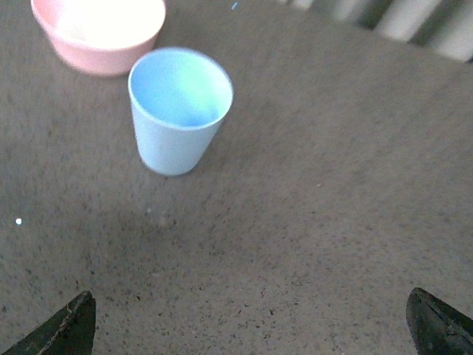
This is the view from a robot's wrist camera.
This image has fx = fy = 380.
Before grasping the pink bowl at column 99, row 26, should you move the gripper right?
no
Determine the axial distance between the fingertips and the cup at column 179, row 88. [inches]
9.8 inches
Tell me the horizontal and vertical moves to align the end effector with the cup at column 179, row 88. [inches]
1.6 inches left, then 0.2 inches up
Along the approach direction, how far is the pink bowl at column 99, row 26 past the fingertips in inches?
14.6 inches
